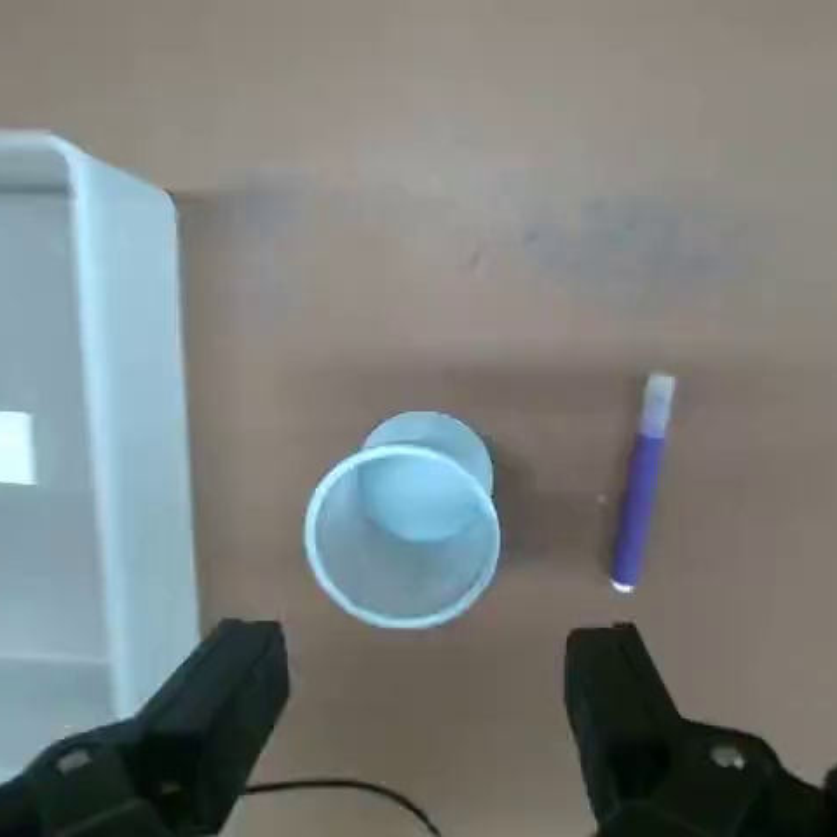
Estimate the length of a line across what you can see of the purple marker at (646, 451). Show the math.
True size ~ 13.2 cm
Edge pixels: (621, 592), (660, 375)
Size in the image = sqrt((660 - 621)**2 + (592 - 375)**2) = 220 px
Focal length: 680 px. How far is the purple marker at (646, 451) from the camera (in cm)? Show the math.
Depth = focal length * true size / size in the image = 680 * 13.2 / 220 = 40.8 cm
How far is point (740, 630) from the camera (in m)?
0.419
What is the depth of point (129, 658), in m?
0.333
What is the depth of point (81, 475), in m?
0.409
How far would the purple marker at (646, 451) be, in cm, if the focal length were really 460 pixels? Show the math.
Depth = focal length * true size / size in the image = 460 * 13.2 / 220 = 27.6 cm
